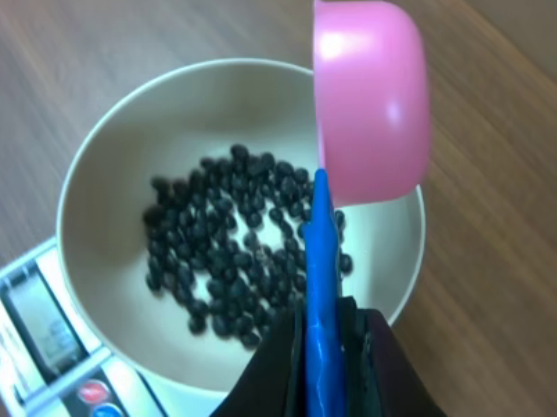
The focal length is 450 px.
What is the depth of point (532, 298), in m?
0.32
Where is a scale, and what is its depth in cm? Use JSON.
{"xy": [58, 374], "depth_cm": 23.8}
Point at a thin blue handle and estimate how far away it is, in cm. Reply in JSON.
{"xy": [324, 360], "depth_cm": 7.5}
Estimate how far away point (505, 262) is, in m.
0.33
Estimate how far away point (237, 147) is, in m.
0.28
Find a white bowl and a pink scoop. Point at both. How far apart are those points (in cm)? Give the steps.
White bowl: pixel (219, 104), depth ≈ 26.3 cm
Pink scoop: pixel (370, 71), depth ≈ 12.2 cm
Gap across the image ≈ 7.7 cm
Depth gap = 26.3 − 12.2 = 14.1 cm
Total distance = √(gap across the image² + depth gap²) = √(7.7² + 14.1²) = 16.1 cm
